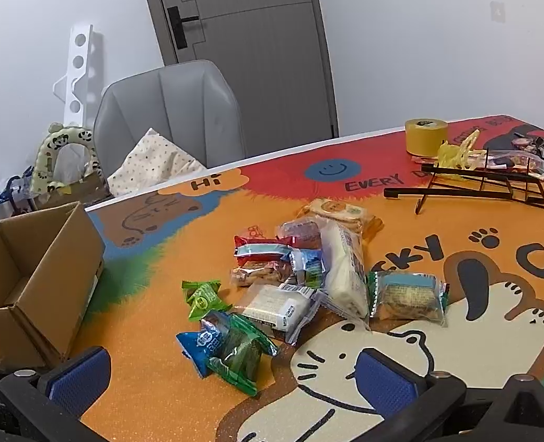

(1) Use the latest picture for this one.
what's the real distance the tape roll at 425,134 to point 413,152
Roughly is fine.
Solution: 0.04 meters
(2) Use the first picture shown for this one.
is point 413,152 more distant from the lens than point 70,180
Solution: No
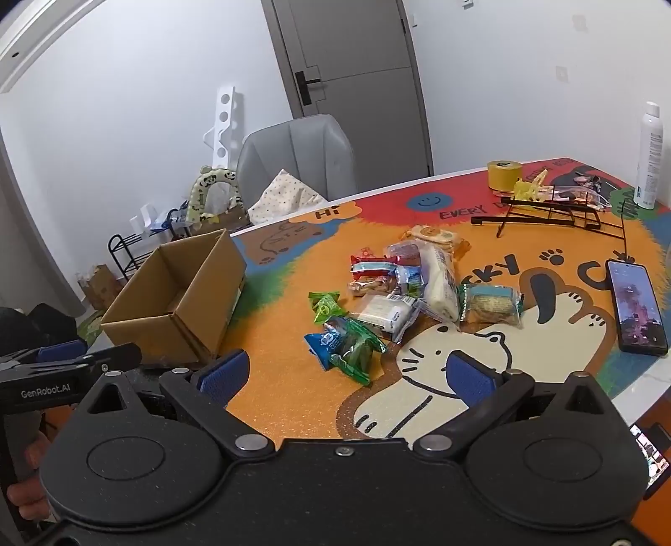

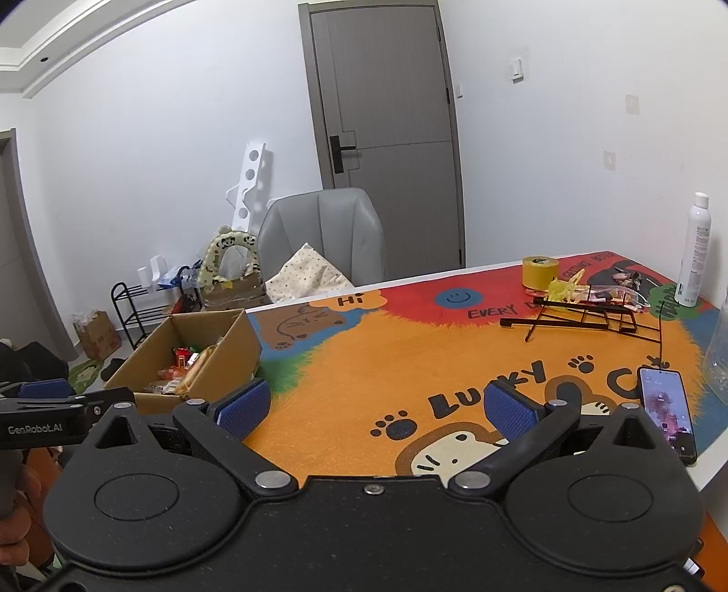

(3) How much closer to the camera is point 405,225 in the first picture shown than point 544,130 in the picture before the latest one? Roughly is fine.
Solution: 0.36 meters
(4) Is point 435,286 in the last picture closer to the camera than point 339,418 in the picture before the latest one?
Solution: No
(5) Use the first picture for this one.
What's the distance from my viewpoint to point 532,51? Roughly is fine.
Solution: 0.70 meters
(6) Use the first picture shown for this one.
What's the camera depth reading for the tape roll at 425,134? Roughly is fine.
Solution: 0.62 meters
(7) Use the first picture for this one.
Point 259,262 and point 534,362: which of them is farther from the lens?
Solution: Point 259,262
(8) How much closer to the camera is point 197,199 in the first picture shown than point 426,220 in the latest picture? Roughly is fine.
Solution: 1.51 meters
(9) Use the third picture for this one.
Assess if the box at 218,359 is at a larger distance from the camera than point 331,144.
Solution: No
